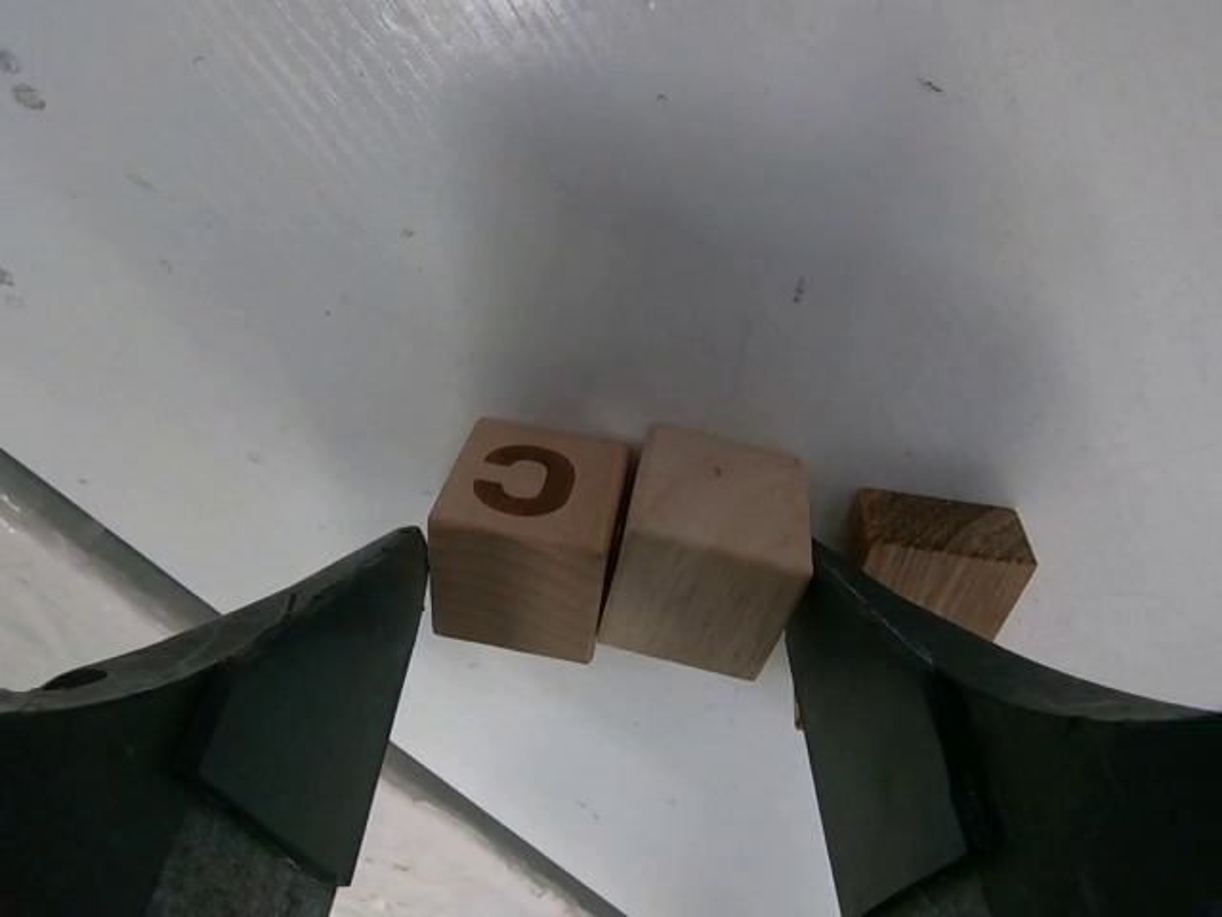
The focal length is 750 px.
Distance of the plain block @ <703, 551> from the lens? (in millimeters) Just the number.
119

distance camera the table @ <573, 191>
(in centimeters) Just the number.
11.5

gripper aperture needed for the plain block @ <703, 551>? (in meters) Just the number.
0.030

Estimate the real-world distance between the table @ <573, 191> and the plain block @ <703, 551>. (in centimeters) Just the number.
5.9

